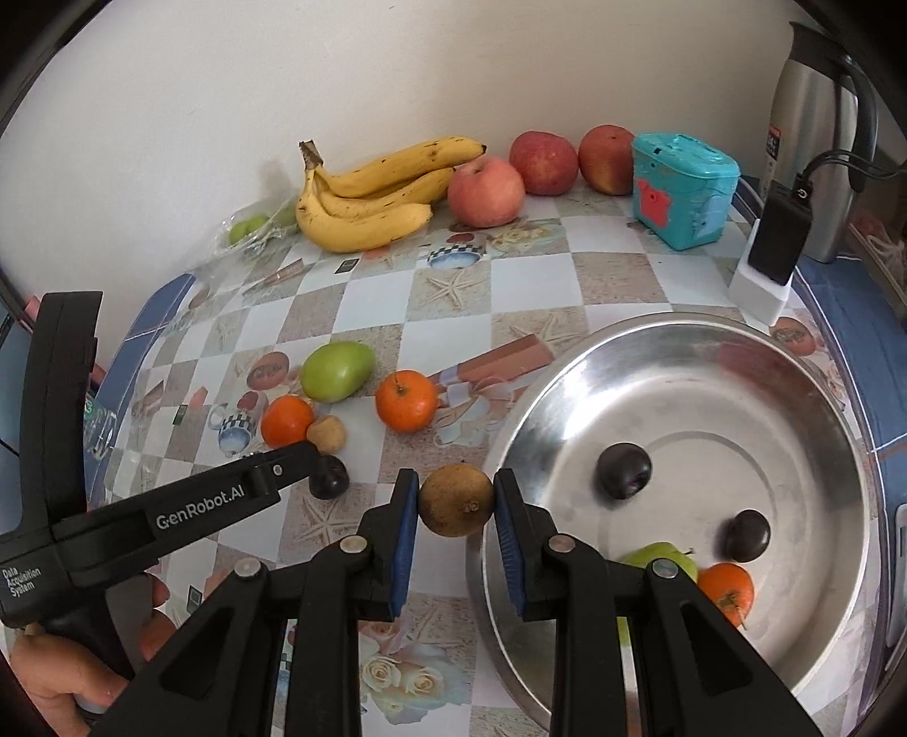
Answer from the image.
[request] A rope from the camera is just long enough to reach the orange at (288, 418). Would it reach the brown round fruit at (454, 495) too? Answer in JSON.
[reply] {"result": "yes"}
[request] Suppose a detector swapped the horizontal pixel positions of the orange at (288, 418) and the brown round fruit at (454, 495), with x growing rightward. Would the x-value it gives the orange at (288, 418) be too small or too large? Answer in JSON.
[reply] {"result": "too large"}
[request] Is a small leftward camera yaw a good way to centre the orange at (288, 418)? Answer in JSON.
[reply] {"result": "yes"}
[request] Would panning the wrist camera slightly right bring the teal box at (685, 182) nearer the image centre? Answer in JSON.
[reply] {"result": "yes"}
